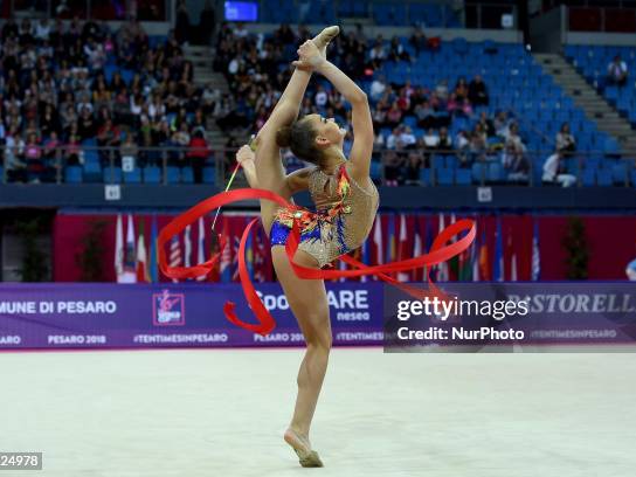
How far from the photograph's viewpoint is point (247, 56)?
26.8 metres

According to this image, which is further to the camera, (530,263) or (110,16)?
(110,16)

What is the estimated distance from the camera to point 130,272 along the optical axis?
2347 cm

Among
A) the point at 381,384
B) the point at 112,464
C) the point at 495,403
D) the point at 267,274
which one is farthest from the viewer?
the point at 267,274

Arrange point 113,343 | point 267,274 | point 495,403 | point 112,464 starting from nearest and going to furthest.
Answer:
point 112,464
point 495,403
point 113,343
point 267,274

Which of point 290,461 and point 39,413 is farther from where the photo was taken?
point 39,413

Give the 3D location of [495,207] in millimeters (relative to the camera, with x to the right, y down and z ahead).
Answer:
(4153, -726, 24574)

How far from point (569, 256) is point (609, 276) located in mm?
1765

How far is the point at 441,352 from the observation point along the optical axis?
49.2 feet

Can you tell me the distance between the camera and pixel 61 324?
15762 millimetres

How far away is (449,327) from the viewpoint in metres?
15.5

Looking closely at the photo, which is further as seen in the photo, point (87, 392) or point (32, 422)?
point (87, 392)

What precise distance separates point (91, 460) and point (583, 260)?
1997 cm

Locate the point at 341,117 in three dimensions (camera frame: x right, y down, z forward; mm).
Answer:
(580, -2928, 25359)

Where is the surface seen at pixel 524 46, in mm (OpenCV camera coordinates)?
(6552, -6107, 33274)

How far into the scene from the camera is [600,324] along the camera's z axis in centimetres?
1601

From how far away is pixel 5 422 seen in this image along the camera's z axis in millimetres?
7948

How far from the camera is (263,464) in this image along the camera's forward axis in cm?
632

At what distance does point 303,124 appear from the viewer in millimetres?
6309

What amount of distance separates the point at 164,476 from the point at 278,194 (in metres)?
1.83

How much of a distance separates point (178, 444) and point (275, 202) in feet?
5.93

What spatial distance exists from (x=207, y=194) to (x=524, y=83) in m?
10.6

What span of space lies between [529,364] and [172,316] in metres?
5.71
